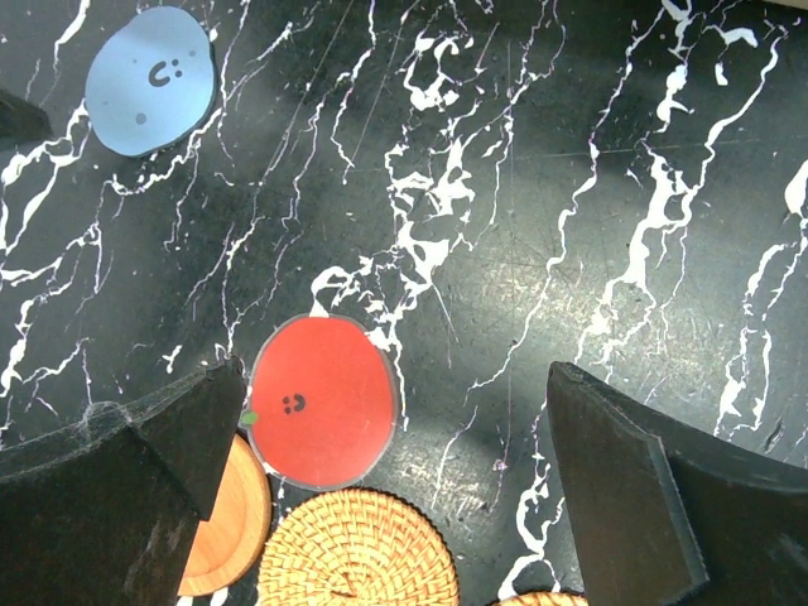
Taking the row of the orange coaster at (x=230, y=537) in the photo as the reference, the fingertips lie above it.
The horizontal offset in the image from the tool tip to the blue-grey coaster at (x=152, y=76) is 0.144 metres left.
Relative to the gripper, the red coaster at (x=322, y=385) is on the left.
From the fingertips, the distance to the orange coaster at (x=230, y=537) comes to 0.182 metres.
